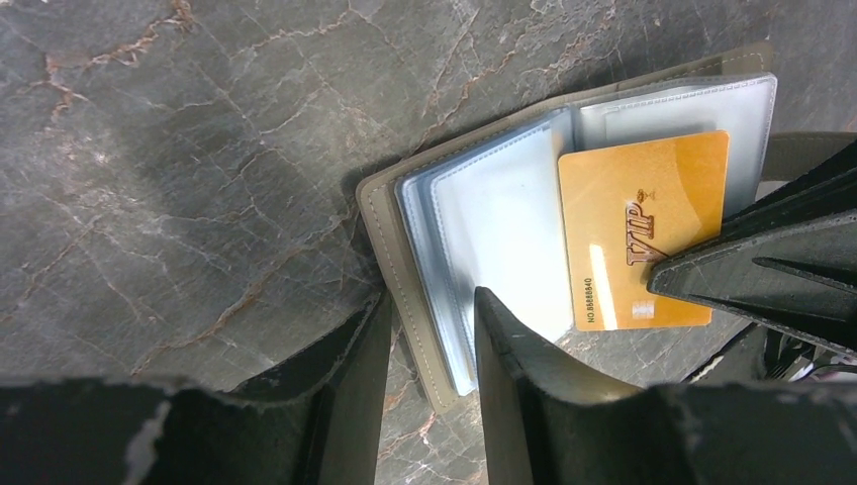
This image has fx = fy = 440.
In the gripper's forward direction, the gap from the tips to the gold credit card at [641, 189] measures 33 millimeters.
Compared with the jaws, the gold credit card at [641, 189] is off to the right.
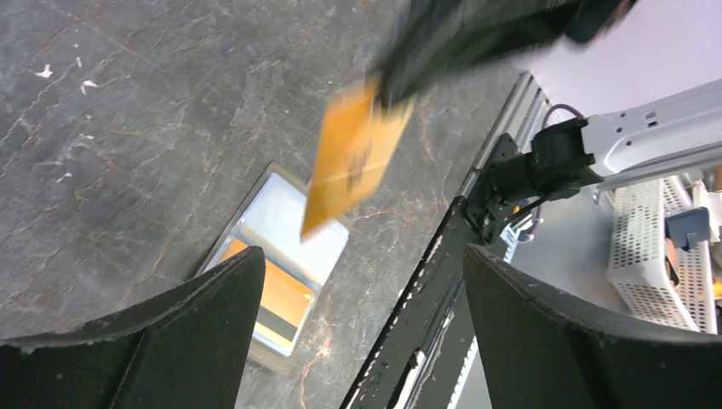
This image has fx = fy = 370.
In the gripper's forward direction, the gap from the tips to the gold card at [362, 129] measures 24 millimeters.
